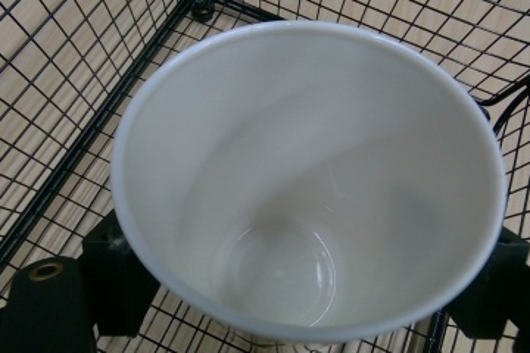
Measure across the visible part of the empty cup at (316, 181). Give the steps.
Actual size ≈ 5.9 cm
Edge pixels: (112, 161), (505, 201)
Size in pixels = √((505 - 112)² + (201 - 161)²) = 395 px
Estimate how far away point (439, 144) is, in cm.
6.1
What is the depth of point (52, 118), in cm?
18.3
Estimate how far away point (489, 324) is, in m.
0.069
